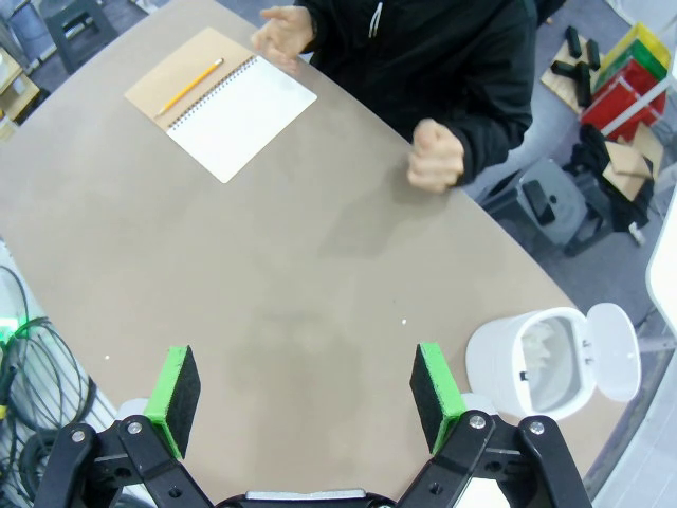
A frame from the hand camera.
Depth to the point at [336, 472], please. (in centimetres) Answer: 47.1 centimetres
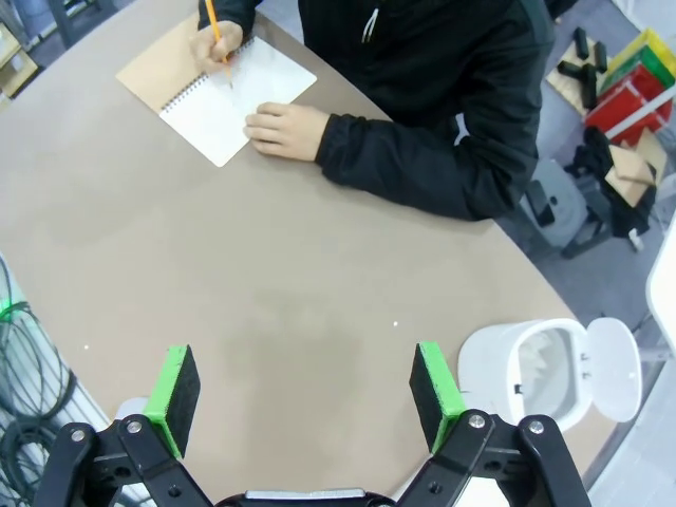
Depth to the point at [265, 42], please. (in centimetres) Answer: 55.4 centimetres
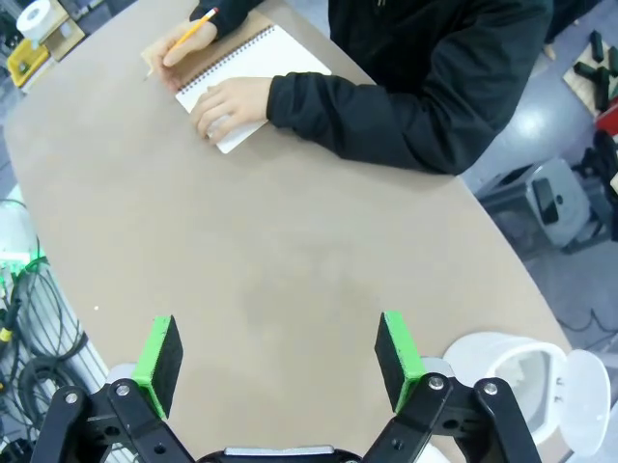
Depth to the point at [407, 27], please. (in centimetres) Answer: 41.1 centimetres
